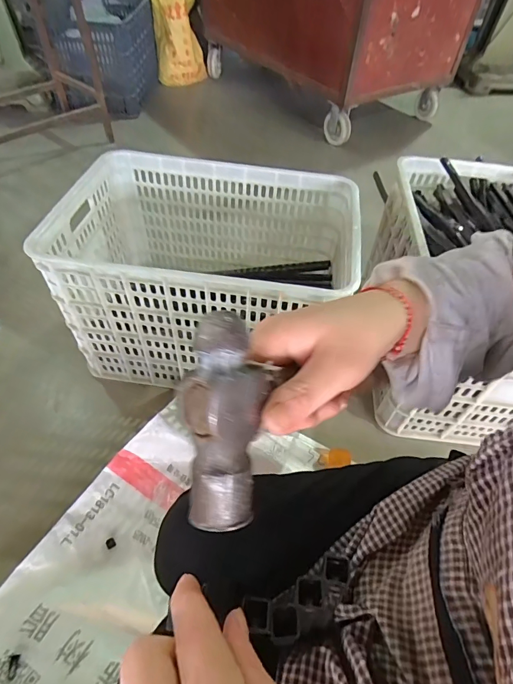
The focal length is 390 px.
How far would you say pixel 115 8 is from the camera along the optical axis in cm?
216.7

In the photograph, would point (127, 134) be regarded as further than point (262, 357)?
Yes

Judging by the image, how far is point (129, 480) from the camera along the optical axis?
82.0cm

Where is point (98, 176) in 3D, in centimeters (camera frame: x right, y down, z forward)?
(-37.1, -38.7, 91.4)

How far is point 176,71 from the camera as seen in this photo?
230.9cm

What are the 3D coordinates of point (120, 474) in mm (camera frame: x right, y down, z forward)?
(-285, 277, 818)

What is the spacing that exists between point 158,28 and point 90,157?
109.3cm

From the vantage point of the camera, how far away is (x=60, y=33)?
1734 mm

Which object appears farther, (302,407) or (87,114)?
(87,114)

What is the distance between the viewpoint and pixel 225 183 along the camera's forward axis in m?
0.973

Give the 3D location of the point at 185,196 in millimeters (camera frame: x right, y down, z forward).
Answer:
(-186, -381, 1020)

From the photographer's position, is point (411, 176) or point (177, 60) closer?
point (411, 176)

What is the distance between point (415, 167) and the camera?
1.049m

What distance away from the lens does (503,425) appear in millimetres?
847

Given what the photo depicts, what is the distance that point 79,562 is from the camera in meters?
0.722

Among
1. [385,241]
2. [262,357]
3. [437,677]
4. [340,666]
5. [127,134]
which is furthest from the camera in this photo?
[127,134]

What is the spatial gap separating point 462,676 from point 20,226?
165.4 centimetres

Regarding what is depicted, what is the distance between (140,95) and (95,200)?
150.9cm

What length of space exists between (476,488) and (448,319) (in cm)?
11.2

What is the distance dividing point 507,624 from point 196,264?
113.7 centimetres

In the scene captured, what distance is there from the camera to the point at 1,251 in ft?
4.286

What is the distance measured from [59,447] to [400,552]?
2.582ft

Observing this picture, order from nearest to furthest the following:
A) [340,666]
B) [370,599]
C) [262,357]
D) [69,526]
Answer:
[262,357]
[340,666]
[370,599]
[69,526]
